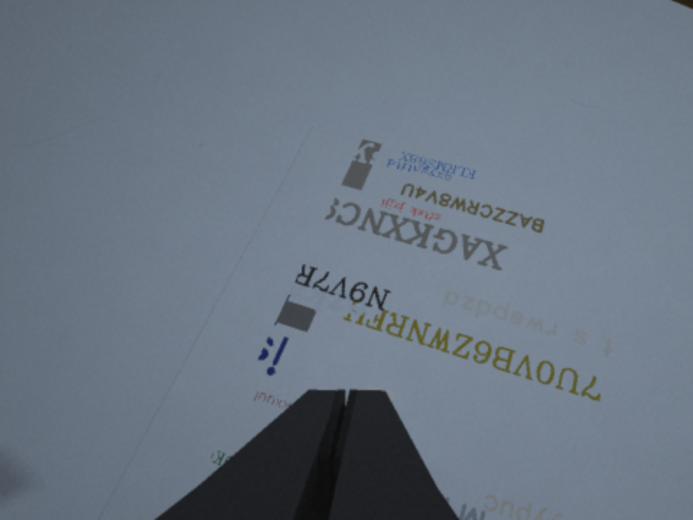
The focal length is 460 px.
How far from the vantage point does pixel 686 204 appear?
21.5cm

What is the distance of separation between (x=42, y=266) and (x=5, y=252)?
22mm

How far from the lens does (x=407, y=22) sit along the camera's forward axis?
0.29 meters

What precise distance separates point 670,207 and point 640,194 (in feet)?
0.05

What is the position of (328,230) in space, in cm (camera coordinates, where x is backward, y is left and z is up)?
(-22.7, 0.8, 1.3)

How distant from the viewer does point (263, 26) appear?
0.996 ft

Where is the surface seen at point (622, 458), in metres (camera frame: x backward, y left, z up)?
(-0.165, -0.107, -0.077)

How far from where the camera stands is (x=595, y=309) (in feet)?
0.64

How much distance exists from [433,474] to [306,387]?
6.1 cm

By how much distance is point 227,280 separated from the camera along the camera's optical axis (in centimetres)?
22.0

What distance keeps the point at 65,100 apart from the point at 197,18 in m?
0.09

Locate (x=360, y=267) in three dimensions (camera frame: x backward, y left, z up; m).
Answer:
(-0.216, -0.007, -0.004)

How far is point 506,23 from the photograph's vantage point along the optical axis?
28.7 cm

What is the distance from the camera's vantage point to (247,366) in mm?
199

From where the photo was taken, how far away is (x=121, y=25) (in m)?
0.32

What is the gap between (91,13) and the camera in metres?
0.32
